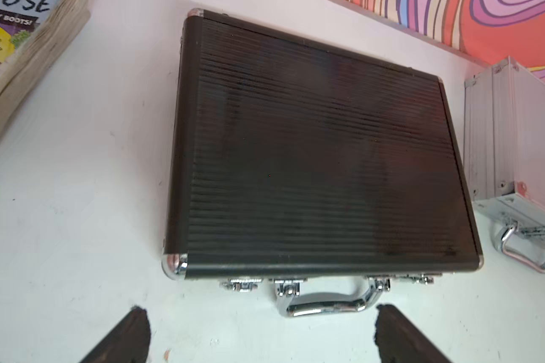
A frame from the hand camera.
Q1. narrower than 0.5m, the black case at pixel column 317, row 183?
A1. yep

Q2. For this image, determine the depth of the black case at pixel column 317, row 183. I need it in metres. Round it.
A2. The camera is separated from the black case at pixel column 317, row 183 by 0.24m.

